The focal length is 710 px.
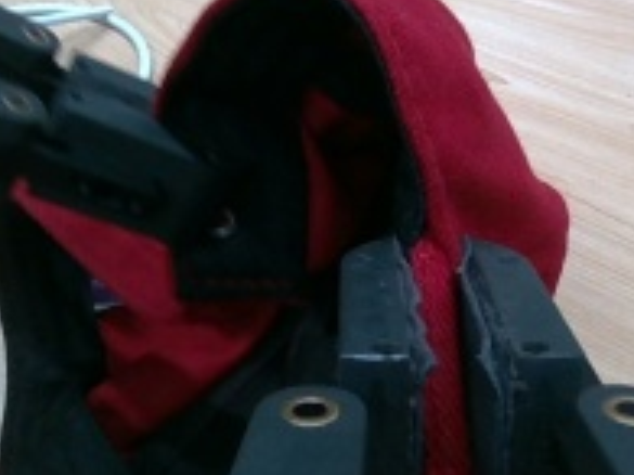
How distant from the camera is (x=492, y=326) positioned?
0.083m

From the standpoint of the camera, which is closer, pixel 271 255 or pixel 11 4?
pixel 271 255

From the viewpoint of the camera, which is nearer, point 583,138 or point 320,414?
point 320,414

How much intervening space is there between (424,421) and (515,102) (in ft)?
0.920

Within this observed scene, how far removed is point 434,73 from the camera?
11.6cm

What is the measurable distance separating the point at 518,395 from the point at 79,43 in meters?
0.361

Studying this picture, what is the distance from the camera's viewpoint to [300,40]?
0.146m

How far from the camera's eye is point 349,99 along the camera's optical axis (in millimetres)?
161

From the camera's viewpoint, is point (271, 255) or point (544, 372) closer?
point (544, 372)

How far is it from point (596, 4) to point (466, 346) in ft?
1.192

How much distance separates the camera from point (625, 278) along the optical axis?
264mm

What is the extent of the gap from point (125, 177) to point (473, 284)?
0.072 metres

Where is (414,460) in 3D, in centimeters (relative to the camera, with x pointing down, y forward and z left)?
(2.5, 7.8, -1.1)

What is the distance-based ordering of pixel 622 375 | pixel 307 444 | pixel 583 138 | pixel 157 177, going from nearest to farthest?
pixel 307 444, pixel 157 177, pixel 622 375, pixel 583 138

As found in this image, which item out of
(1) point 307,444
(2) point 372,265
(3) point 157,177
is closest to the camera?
(1) point 307,444

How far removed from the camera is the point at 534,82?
1.135 feet

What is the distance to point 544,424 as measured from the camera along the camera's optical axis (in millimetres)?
75

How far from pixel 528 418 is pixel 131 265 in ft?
0.417

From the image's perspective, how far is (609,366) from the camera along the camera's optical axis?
0.240 metres

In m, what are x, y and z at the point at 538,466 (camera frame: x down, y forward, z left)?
(0.025, 0.076, -0.024)

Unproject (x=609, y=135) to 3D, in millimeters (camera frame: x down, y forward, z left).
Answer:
(-47, 318, -135)

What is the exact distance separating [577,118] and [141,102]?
0.244 metres

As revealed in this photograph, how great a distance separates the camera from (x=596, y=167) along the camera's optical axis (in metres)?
0.305
